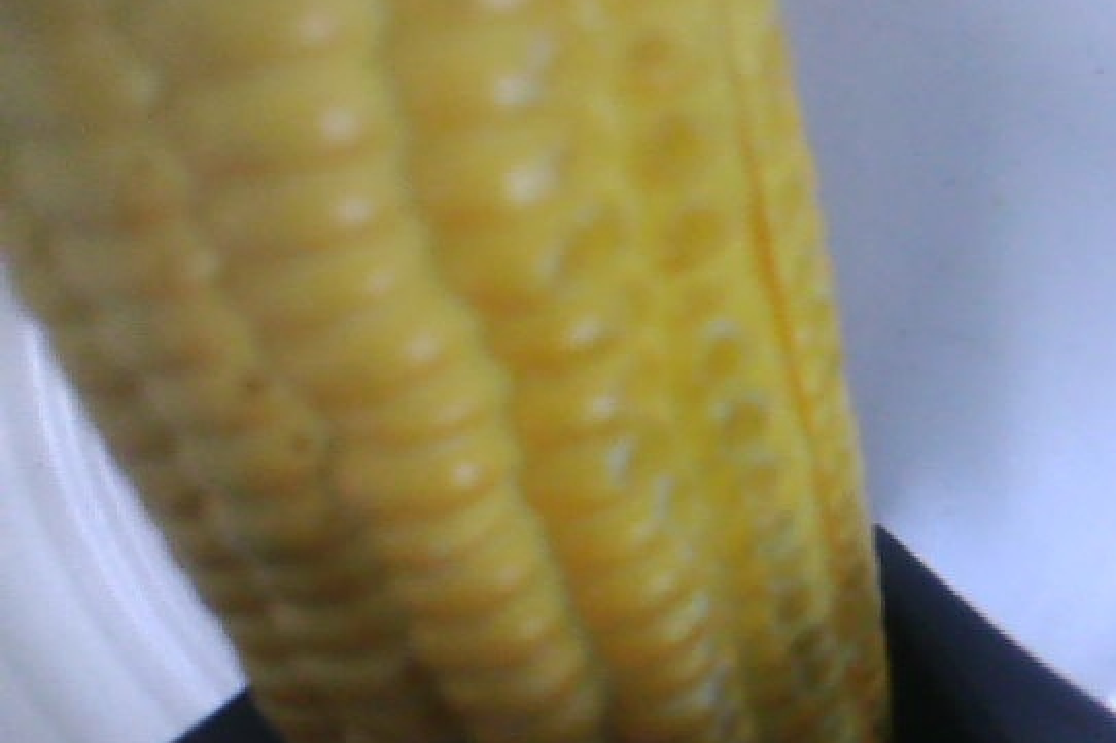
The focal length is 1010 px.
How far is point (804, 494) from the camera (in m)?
0.072
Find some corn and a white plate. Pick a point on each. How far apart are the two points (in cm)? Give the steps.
Corn: pixel (513, 408), depth ≈ 5.7 cm
White plate: pixel (1071, 262), depth ≈ 11.5 cm
Difference in the image plane ≈ 5.8 cm
Depth difference = 11.5 − 5.7 = 5.8 cm
Total distance = √(difference in the image plane² + depth difference²) = √(5.8² + 5.8²) = 8.2 cm
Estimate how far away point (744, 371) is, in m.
0.067
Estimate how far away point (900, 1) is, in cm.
10.9
